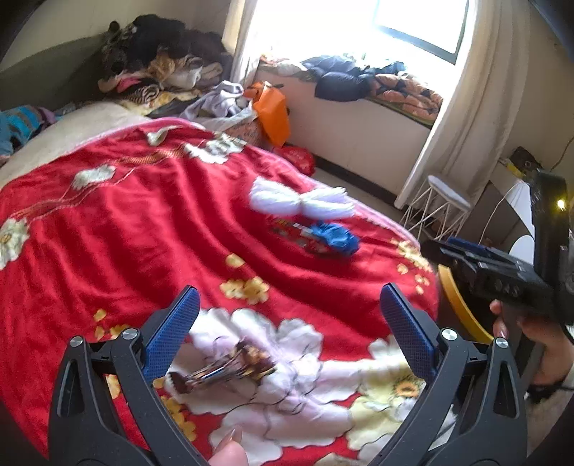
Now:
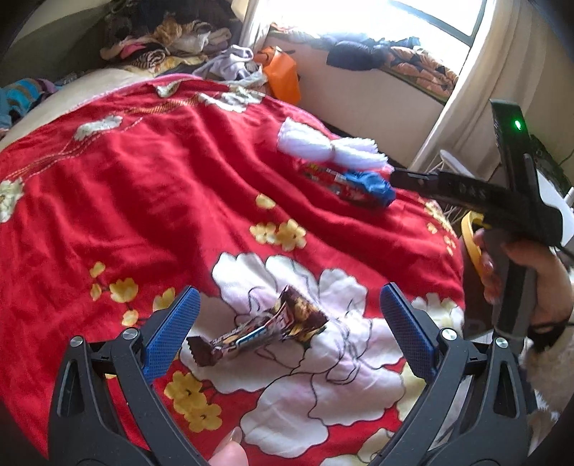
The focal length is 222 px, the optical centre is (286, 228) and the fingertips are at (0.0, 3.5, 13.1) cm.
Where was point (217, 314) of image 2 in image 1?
[190, 356]
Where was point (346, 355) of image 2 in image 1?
[293, 392]
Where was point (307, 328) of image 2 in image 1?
[258, 370]
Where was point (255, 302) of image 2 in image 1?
[219, 349]
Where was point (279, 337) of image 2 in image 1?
[235, 376]
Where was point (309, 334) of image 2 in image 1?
[260, 375]
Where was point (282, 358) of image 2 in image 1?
[240, 391]
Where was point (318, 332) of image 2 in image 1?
[267, 373]
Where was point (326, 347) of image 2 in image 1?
[275, 385]
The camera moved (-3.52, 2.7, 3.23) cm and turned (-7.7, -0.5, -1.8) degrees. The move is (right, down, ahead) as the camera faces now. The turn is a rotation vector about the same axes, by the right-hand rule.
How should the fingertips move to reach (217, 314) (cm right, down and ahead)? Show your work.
Match in image 1: (190, 356)
Lens distortion: too large to triangulate
Depth ≈ 12.5 cm
Right of the camera ≈ -4.3 cm
Down from the camera ≈ 5.3 cm
Offset = (right, down, depth) - fingertips = (-4.3, 5.3, 12.5) - (0.0, 3.5, 13.1) = (-4.3, 1.8, -0.6) cm
Is that point where the fingertips would close? maybe
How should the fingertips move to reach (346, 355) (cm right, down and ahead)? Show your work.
Match in image 1: (293, 392)
Lens distortion: too large to triangulate
Depth ≈ 12.1 cm
Right of the camera ≈ 3.8 cm
Down from the camera ≈ 8.1 cm
Offset = (right, down, depth) - fingertips = (3.8, 8.1, 12.1) - (0.0, 3.5, 13.1) = (3.8, 4.6, -1.0) cm
Is that point where the fingertips would close? no
